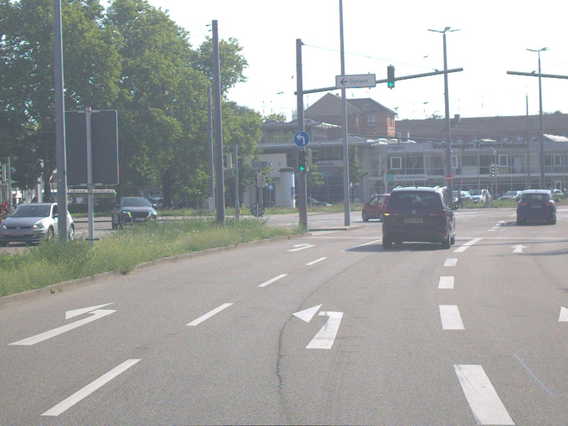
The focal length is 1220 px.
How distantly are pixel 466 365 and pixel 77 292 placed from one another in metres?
9.25

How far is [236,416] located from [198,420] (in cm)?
29

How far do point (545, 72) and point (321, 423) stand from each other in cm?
3833

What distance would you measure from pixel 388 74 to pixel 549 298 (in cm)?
2739

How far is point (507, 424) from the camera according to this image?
8155 mm

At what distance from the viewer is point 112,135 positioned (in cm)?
2618

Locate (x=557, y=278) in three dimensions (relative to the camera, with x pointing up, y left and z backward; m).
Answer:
(-1.18, -4.95, -22.08)

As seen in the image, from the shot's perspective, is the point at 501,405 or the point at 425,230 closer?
the point at 501,405

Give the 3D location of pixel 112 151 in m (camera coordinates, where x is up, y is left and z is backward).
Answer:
(1.33, 3.71, -26.21)

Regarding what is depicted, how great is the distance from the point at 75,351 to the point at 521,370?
4.25 meters

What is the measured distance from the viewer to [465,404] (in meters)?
8.90

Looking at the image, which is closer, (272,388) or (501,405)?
(501,405)

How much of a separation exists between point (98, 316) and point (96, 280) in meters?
5.32

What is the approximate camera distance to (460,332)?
13.8m

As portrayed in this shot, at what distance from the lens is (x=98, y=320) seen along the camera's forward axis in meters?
14.8

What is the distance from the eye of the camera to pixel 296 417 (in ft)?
27.6

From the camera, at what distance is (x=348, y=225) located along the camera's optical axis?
49846 millimetres

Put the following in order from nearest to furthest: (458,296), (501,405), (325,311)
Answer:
1. (501,405)
2. (325,311)
3. (458,296)

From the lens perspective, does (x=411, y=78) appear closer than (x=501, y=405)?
No

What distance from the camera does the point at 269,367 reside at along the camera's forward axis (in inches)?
428

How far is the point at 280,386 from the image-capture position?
972cm

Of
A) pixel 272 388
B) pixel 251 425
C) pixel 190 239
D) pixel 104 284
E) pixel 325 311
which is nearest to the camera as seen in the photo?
pixel 251 425

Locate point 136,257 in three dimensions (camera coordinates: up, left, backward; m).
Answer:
(-0.83, 2.79, -22.99)
